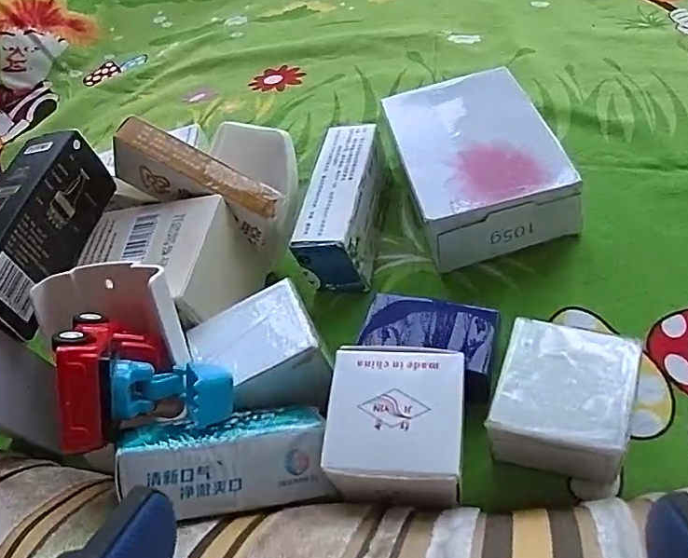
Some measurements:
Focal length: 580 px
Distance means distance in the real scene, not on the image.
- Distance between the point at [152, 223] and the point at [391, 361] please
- approx. 4.6 in
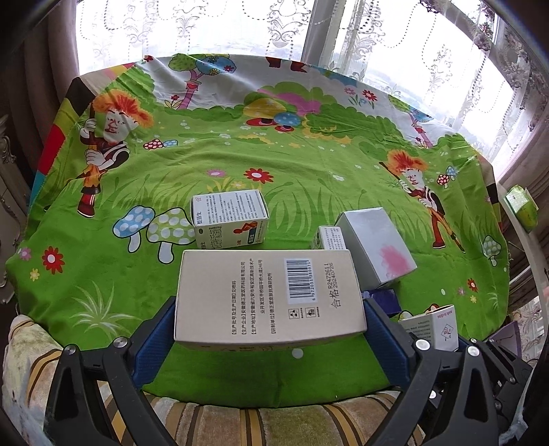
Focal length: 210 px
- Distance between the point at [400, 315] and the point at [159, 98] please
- approx. 21.5 in
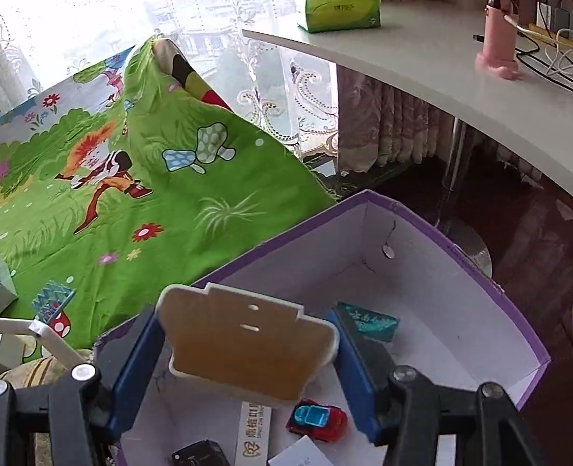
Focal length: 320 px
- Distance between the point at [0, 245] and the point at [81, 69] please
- approx. 17.8 in
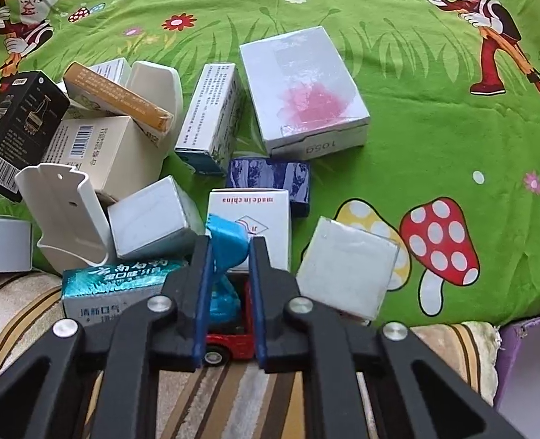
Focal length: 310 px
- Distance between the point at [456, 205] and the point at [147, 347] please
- approx. 7.6 in
